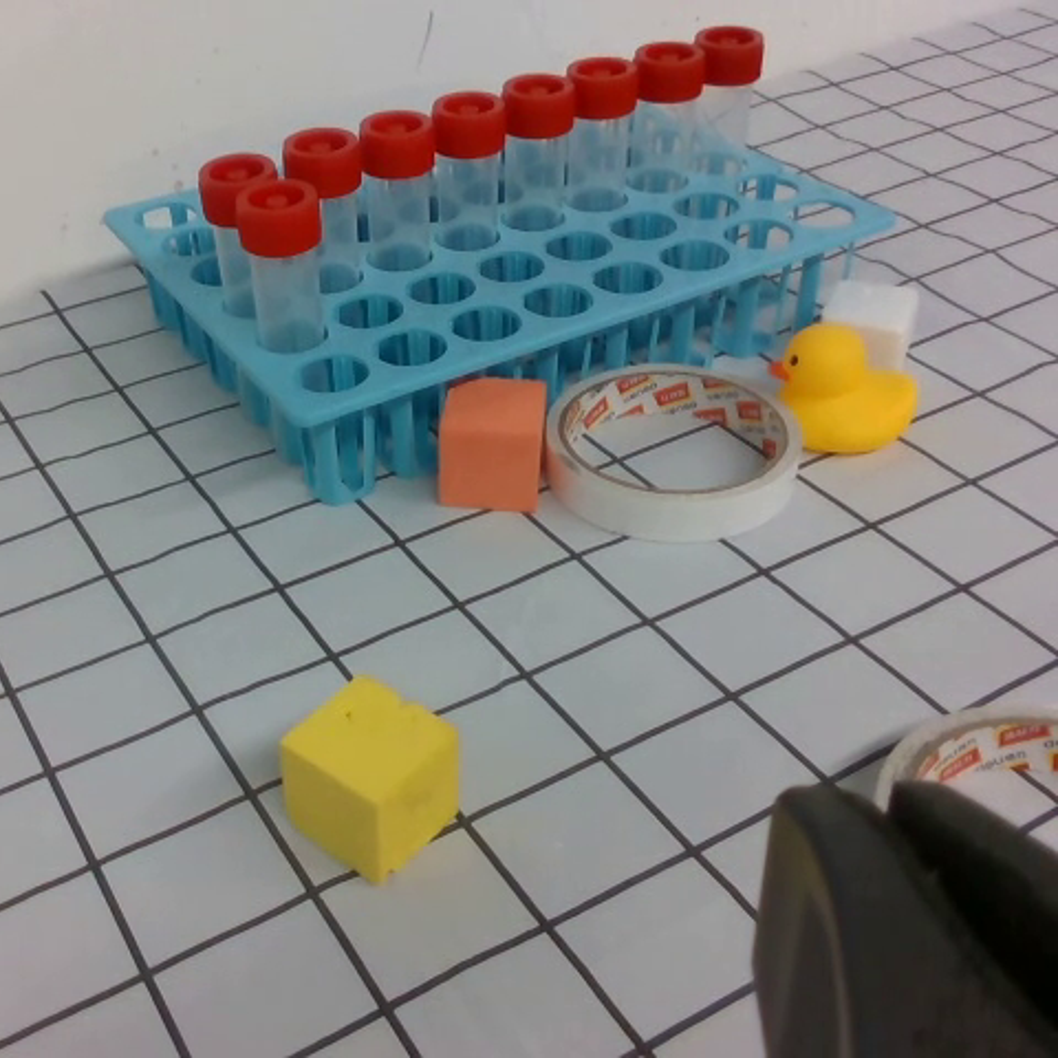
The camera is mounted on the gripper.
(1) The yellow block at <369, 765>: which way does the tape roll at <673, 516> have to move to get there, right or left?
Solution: left
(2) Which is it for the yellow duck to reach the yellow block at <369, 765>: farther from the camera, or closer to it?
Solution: closer
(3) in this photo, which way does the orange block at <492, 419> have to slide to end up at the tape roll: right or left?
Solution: right
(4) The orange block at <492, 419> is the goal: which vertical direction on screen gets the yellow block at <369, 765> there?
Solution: up
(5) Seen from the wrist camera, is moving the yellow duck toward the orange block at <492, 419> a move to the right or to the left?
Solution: left
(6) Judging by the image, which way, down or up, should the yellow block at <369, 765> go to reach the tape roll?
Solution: up
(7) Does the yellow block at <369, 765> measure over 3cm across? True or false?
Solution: True
